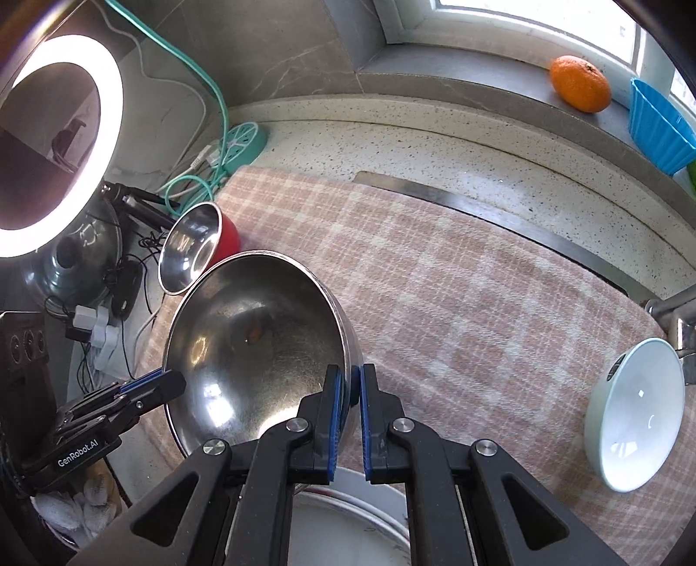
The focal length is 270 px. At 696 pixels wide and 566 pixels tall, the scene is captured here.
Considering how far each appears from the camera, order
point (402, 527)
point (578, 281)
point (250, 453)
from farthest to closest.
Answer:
point (578, 281)
point (402, 527)
point (250, 453)

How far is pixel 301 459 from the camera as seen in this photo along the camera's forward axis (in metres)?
0.07

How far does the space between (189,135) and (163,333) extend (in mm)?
402

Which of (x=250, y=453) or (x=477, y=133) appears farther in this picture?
(x=477, y=133)

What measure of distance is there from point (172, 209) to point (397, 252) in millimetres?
403

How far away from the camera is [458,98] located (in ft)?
0.74

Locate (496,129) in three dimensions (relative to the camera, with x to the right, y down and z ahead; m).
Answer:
(0.170, -0.201, 0.229)

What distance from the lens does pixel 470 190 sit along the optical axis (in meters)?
0.26

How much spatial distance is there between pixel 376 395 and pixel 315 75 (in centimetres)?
41.0

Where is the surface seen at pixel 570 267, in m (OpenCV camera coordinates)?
(0.191, -0.030, 0.173)

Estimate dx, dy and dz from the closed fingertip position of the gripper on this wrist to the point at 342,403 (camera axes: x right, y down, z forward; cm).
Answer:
(-0.4, 0.6, -2.1)

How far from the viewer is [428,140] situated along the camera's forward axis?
0.29 metres

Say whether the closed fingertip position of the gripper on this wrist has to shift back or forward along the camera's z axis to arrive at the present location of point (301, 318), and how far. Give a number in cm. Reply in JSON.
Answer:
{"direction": "forward", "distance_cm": 3.4}

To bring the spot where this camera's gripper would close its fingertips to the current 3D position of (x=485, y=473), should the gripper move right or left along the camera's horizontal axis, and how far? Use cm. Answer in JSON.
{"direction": "right", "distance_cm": 3.5}

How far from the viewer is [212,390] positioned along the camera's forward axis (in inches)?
6.61

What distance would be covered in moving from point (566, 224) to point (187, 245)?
17.29 inches

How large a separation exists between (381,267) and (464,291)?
7.4 centimetres

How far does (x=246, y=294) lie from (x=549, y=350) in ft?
0.76

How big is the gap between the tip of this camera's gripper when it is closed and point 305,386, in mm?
40

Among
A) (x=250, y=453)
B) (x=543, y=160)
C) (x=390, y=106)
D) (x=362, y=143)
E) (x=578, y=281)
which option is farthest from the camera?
(x=362, y=143)

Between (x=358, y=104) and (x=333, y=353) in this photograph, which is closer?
(x=333, y=353)

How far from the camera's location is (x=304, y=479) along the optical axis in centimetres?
6.5

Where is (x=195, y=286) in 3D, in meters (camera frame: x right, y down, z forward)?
(-0.106, -0.011, 0.163)

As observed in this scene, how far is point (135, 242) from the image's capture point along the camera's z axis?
47.5 centimetres

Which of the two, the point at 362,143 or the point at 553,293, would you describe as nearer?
the point at 553,293

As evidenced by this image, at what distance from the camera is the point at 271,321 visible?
17.3cm

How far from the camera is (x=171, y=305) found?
0.31 meters
